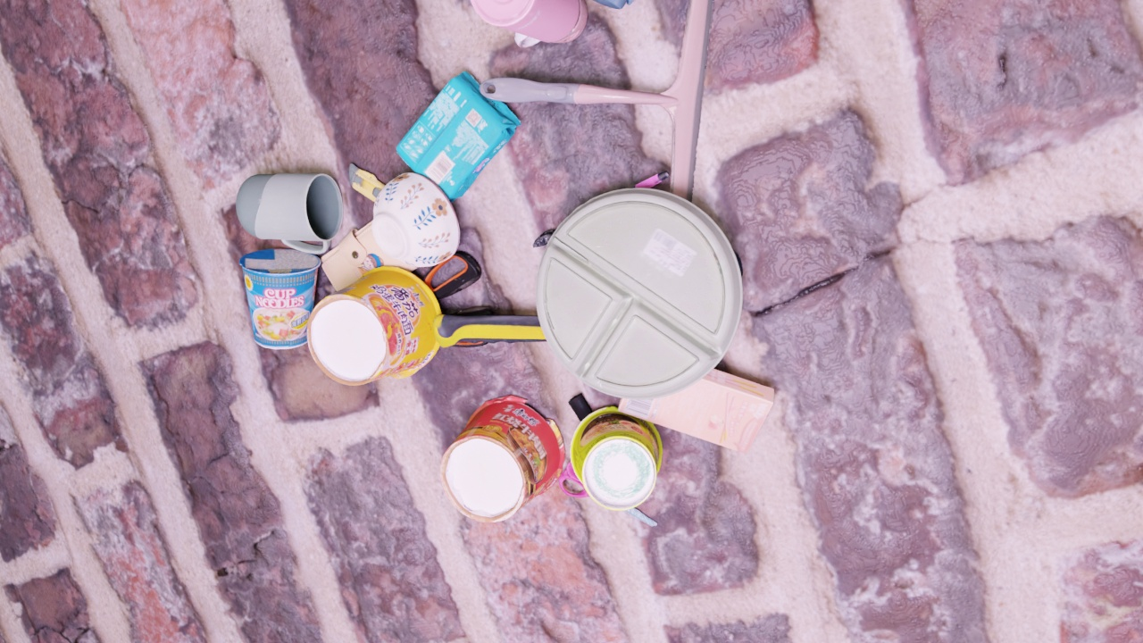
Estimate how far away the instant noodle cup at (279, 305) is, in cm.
105.2
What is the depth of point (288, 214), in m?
0.988
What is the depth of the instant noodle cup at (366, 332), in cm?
98.2
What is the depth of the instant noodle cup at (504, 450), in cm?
99.6
